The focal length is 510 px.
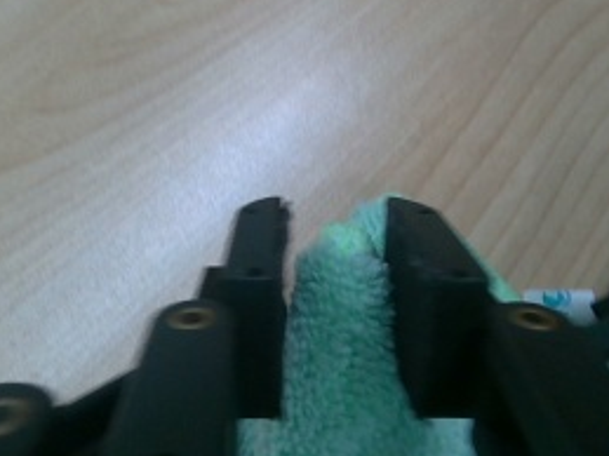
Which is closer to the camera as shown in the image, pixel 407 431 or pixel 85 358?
pixel 407 431

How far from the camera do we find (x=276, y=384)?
0.08m

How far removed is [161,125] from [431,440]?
11.4 centimetres

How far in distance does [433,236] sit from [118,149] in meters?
0.10

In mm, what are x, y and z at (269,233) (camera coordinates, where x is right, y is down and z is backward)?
(-7, 1, -97)

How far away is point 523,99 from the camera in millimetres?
183

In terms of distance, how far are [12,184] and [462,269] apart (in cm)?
12.3

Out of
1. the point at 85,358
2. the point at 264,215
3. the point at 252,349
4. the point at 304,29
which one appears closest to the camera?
the point at 252,349

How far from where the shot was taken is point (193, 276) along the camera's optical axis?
14.4 centimetres

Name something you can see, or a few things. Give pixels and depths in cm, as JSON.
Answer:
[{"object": "cloth", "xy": [337, 320], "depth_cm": 10.5}]

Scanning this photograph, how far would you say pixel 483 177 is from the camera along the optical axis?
0.17 metres

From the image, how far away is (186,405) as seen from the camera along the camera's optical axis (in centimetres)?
6.0

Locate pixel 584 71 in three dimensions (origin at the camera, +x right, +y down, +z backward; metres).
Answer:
(0.104, -0.058, -0.192)

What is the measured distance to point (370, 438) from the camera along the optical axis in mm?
98

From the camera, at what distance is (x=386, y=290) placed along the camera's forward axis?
0.348ft

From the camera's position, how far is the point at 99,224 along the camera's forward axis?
0.469ft

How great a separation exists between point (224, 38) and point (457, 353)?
12.8cm

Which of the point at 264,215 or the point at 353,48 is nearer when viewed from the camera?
the point at 264,215
